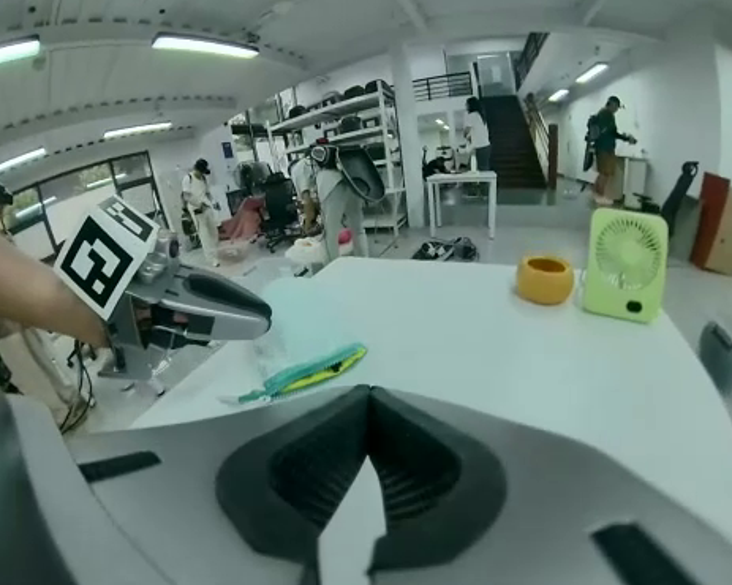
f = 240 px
[request] Farther one, the surface at column 413, row 298 or the pouch at pixel column 296, row 375?
[reply] the surface at column 413, row 298
[request] Of the surface at column 517, row 392 and the surface at column 332, row 133, which sits deeper in the scene?
[reply] the surface at column 332, row 133
[request] At what distance from the camera does the surface at column 225, row 407 appear? Give it in millimetres. Roughly is fine. Don't use digits.
[reply] two hundred sixty-four millimetres
[request] Can you tell me which is farther away, the surface at column 471, row 296 or the surface at column 364, row 71?
[reply] the surface at column 364, row 71
[request] dist the surface at column 413, row 298 to the surface at column 225, row 407? Give it in millimetres. Roughly is fine. Don't use digits.
[reply] three hundred thirty-one millimetres
[request] How far is the pouch at pixel column 296, row 375 to the surface at column 332, row 133? Give it in millimetres. Roughly is fine. Don't use digits.
[reply] three thousand five hundred ninety-seven millimetres
[request] Find the depth of the surface at column 394, row 283. Give it in millimetres. Roughly is fine. Don't use digits.
[reply] four hundred seventy-nine millimetres
